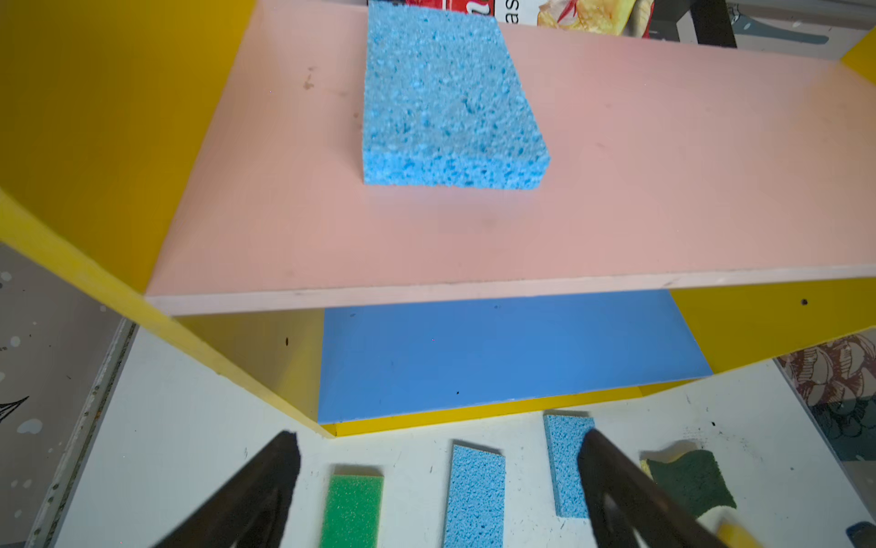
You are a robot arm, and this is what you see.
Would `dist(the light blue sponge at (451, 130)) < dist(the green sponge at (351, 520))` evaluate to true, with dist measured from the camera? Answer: yes
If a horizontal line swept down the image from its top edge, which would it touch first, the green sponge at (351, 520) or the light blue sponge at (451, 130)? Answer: the light blue sponge
